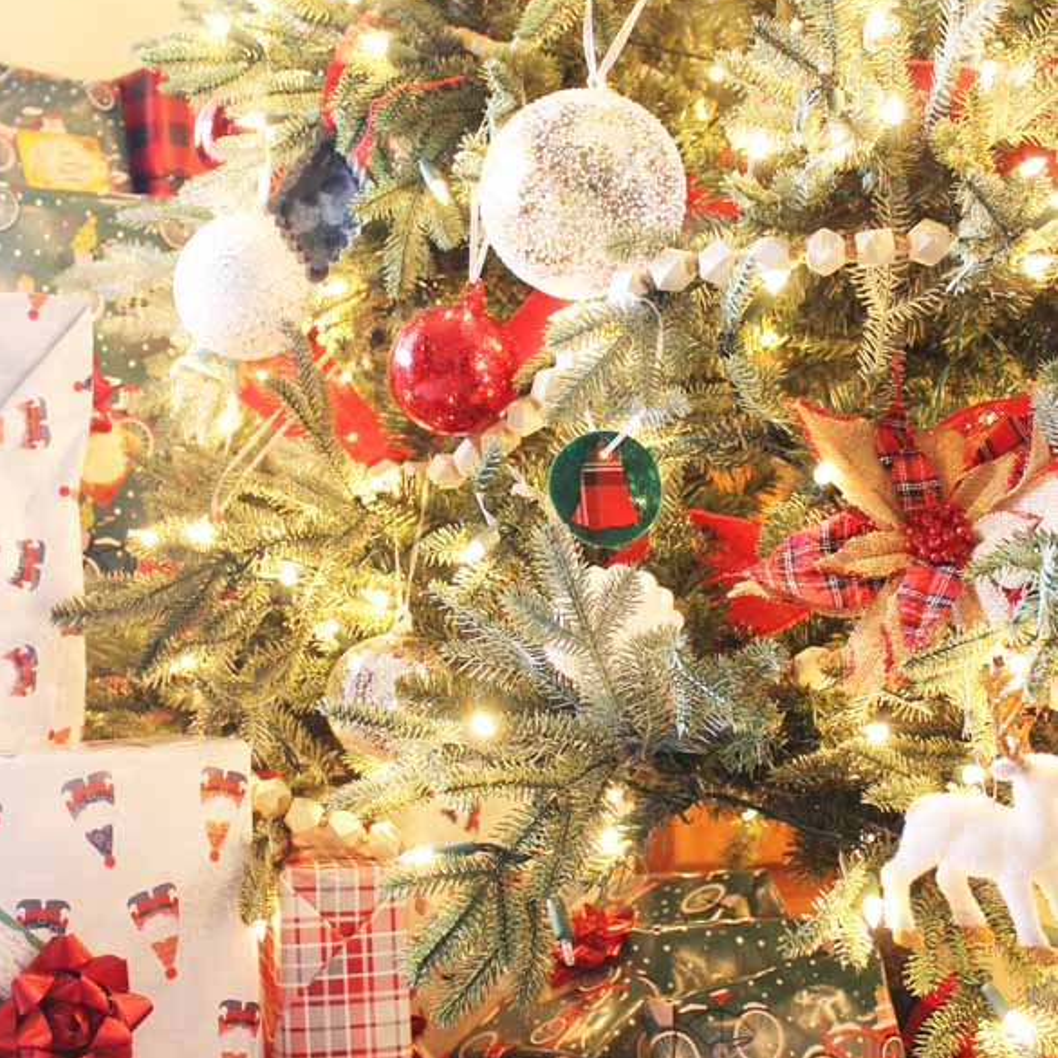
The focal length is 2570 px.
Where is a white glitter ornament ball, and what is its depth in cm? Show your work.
Location: (576, 186)
Edge pixels: (506, 262), (649, 112)
Size in the image = sqrt((649 - 506)^2 + (262 - 112)^2) = 207 px
Physical size: about 11.1 cm
Depth = focal length * physical size / size in the image = 2570 * 11.1 / 207 = 137.8 cm
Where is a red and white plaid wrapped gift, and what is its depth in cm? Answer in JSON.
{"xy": [338, 1010], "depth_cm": 146.9}
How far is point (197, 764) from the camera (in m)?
1.42
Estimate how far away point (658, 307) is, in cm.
135.9
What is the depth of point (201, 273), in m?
1.54
